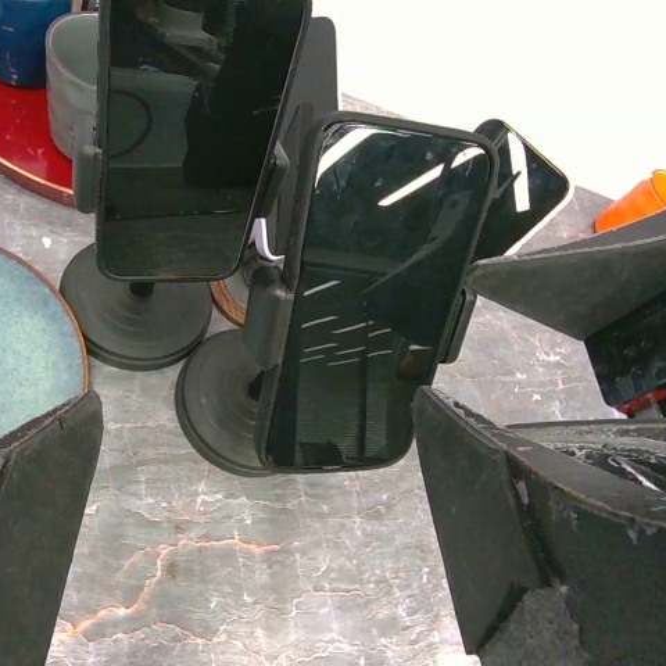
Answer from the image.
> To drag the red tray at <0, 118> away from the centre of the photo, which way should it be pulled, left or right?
left
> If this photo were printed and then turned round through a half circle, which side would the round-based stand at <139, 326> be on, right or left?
right
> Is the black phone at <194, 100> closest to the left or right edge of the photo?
left
